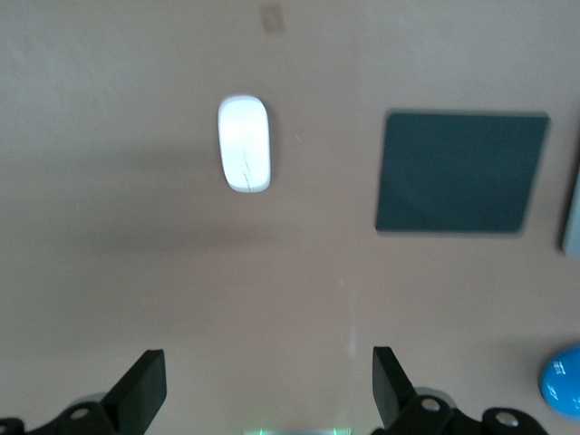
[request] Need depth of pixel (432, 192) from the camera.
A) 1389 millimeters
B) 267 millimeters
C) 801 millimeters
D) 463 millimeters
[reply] D)
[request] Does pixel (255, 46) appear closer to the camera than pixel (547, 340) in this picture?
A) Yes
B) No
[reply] A)
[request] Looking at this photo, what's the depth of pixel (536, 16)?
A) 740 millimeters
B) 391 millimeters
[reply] B)
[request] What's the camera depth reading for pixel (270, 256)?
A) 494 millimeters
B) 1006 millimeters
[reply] A)
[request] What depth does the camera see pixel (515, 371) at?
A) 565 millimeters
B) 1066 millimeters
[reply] A)
